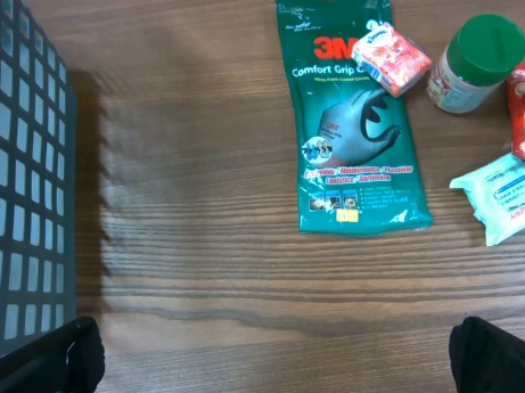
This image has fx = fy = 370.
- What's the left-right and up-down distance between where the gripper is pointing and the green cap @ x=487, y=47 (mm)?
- Right by 195 millimetres and up by 54 millimetres
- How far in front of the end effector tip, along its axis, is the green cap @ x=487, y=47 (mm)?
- 308 millimetres
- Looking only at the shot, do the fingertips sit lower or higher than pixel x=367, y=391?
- Higher
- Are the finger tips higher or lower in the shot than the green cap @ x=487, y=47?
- Lower
